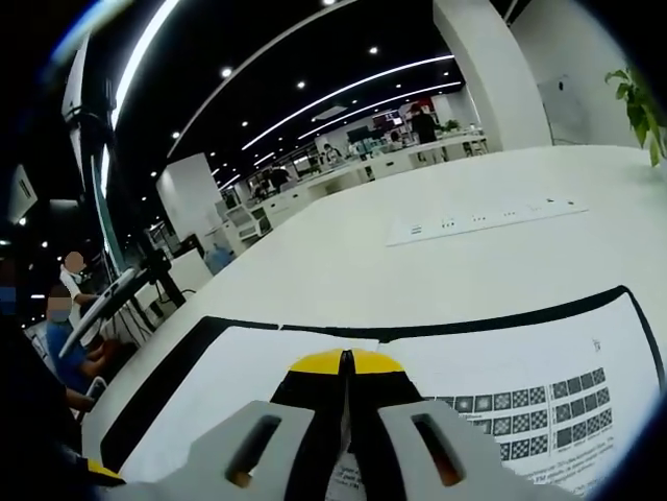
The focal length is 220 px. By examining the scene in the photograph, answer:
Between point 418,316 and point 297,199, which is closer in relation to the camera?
point 418,316

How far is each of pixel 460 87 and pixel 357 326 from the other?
7371mm

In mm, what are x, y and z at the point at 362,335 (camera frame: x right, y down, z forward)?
(14, 57, 150)

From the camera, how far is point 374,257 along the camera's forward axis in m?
0.256

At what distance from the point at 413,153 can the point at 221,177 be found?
5.097 m

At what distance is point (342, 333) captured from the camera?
0.161m

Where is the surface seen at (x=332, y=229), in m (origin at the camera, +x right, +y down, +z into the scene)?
(-0.018, -0.052, 0.432)

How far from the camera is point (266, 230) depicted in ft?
9.960

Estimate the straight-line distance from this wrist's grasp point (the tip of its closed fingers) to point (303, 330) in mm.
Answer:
68

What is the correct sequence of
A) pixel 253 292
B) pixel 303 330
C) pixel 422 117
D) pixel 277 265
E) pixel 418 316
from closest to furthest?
pixel 418 316 → pixel 303 330 → pixel 253 292 → pixel 277 265 → pixel 422 117

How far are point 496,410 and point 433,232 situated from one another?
221mm

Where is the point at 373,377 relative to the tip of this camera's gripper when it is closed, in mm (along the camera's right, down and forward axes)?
(9, -13, -47)

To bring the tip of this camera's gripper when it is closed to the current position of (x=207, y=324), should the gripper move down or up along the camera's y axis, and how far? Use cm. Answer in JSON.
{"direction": "down", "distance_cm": 3.7}

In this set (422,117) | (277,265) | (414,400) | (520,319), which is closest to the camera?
(414,400)

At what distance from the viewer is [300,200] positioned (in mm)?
2431

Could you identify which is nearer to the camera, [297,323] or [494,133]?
[297,323]

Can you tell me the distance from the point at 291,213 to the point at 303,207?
0.195 metres

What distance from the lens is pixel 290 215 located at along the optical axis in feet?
8.391

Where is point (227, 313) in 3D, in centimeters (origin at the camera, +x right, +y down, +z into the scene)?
(-15.9, 8.1, 27.0)

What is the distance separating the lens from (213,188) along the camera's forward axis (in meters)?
4.157

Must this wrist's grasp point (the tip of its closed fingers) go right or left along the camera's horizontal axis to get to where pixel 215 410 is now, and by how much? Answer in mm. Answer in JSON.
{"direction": "left", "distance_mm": 100}

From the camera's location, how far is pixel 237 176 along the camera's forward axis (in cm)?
521.5

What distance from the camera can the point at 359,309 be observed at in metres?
0.181

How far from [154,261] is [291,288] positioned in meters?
0.404

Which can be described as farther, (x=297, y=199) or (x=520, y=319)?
(x=297, y=199)

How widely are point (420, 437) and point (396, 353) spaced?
7.0cm

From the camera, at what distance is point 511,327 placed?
98 mm
